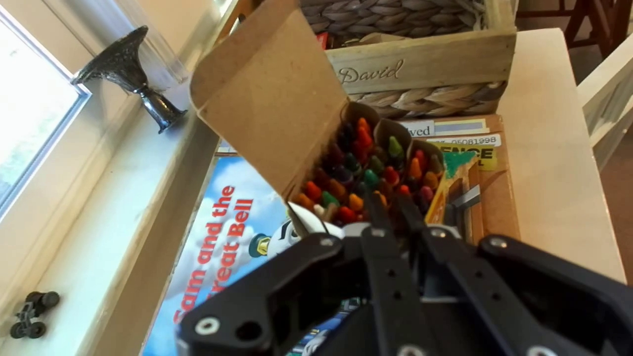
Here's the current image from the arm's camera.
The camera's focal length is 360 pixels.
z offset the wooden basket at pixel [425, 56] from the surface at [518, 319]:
229 mm
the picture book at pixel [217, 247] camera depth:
322 mm
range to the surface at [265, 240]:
315 mm
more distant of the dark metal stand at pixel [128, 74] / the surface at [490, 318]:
the dark metal stand at pixel [128, 74]
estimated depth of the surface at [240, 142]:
154 mm
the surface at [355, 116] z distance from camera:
210 mm
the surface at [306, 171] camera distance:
189 mm
